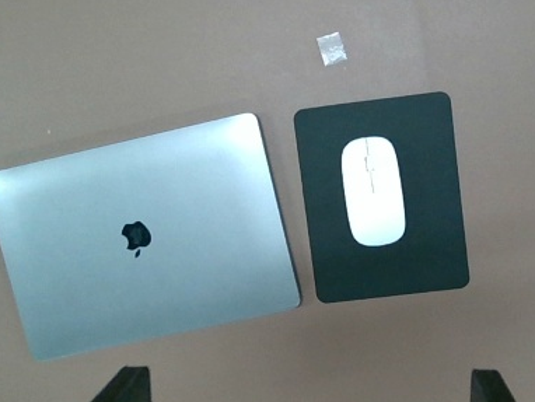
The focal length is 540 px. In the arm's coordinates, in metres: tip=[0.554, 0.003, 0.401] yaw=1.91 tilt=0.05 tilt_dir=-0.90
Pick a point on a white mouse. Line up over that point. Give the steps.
White mouse: pixel (371, 177)
Spot straight below the gripper: (357, 194)
Gap right in the image ≈ 0.015 m
Gap up in the image ≈ 0.019 m
Image right, in the arm's axes = (cos(yaw), sin(yaw)) = (cos(1.91), sin(1.91)) = (-0.333, 0.943)
Image up, in the arm's axes = (-sin(yaw), cos(yaw)) = (-0.943, -0.333)
Move = gap right · image right + gap up · image up = 0.015 · (-0.333, 0.943) + 0.019 · (-0.943, -0.333) = (-0.023, 0.008) m
Target = tip + move = (0.554, 0.003) + (-0.023, 0.008) = (0.531, 0.011) m
Length of the move = √((-0.023)² + 0.008²) = 0.024 m
Already lined up (within 0.02 m)? 0.024 ≥ 0.02, so no
